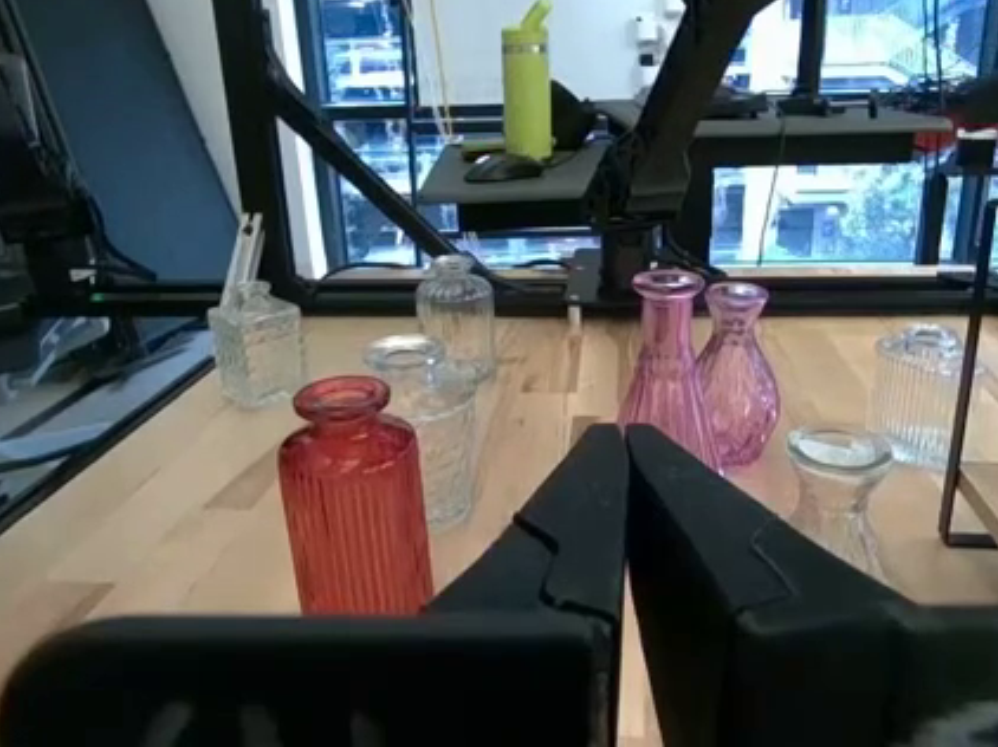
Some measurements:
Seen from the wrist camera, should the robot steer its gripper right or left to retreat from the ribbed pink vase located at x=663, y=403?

Left.

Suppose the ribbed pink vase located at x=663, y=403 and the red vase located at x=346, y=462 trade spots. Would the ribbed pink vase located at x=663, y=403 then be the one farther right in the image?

No.

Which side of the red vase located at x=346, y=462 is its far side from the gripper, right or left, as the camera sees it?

Left.

